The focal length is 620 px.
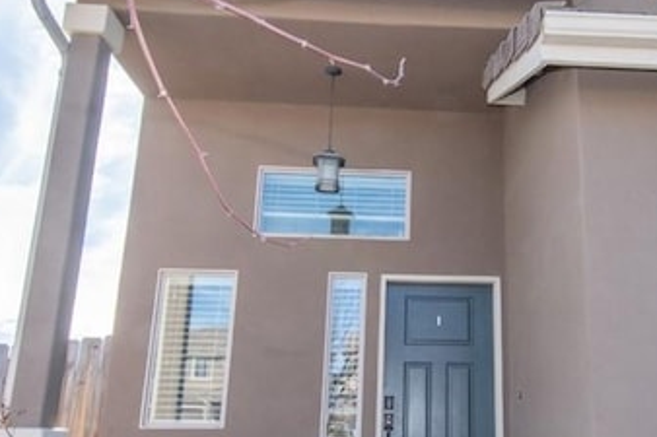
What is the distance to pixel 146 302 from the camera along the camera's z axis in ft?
17.0

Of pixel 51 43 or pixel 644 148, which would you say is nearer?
pixel 644 148

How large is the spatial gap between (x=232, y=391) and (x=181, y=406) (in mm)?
407

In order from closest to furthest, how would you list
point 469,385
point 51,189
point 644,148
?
point 644,148
point 51,189
point 469,385

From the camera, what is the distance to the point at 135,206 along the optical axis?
5426 mm

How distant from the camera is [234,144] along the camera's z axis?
219 inches

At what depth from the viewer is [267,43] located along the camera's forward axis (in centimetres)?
455

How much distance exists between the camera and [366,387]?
4882 mm

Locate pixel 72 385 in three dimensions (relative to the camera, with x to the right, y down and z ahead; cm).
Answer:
(-182, 123, 483)

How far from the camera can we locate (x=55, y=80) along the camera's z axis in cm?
428

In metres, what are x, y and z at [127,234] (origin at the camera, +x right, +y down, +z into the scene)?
(-1.58, 0.14, 5.38)

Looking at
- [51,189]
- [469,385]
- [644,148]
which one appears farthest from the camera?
[469,385]

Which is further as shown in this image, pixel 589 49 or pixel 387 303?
pixel 387 303

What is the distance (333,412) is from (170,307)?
5.14ft

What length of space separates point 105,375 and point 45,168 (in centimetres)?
181

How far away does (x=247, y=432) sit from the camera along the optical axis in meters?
4.82

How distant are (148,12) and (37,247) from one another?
1608 mm

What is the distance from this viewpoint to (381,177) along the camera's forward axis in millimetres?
5442

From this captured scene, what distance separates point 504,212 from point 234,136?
2395mm

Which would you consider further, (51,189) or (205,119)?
(205,119)

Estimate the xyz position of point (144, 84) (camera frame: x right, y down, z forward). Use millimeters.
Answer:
(-1462, -1084, 5540)

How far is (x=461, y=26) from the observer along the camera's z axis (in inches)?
159

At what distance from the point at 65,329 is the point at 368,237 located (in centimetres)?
236
